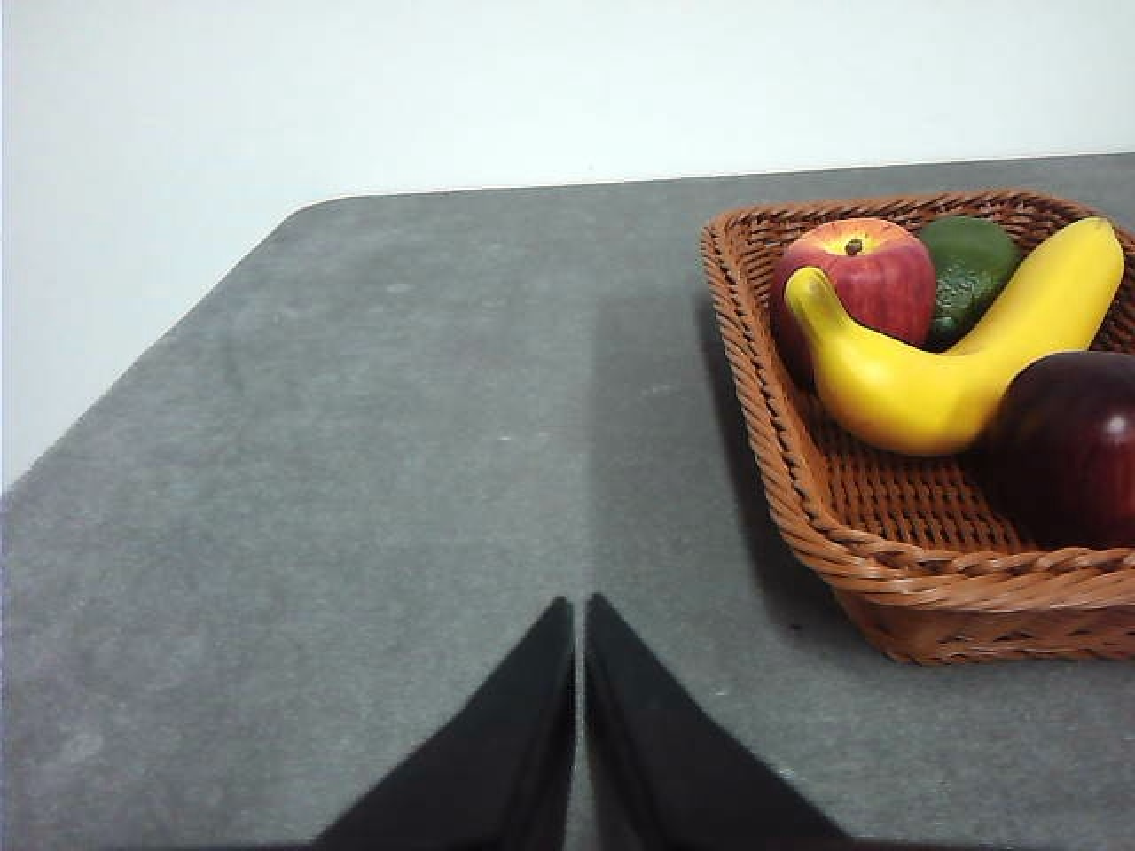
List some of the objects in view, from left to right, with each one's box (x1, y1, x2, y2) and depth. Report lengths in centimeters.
- brown wicker basket: [701, 190, 1135, 663]; 20.6 cm
- red apple: [770, 218, 936, 388]; 33.1 cm
- yellow banana: [784, 216, 1124, 456]; 28.7 cm
- green avocado: [919, 215, 1023, 351]; 36.5 cm

